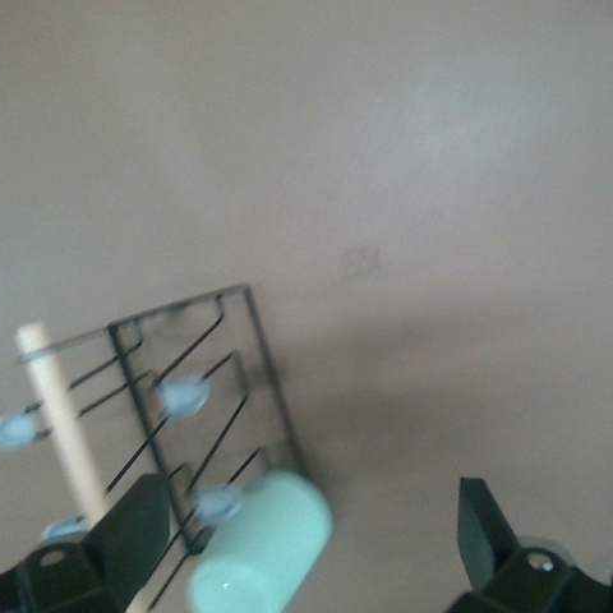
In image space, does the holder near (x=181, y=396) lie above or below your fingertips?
Above.
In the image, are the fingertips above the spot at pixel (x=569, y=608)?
Yes.
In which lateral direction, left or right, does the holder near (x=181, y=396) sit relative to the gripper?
Left.
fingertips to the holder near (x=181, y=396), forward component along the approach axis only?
11.4 centimeters.
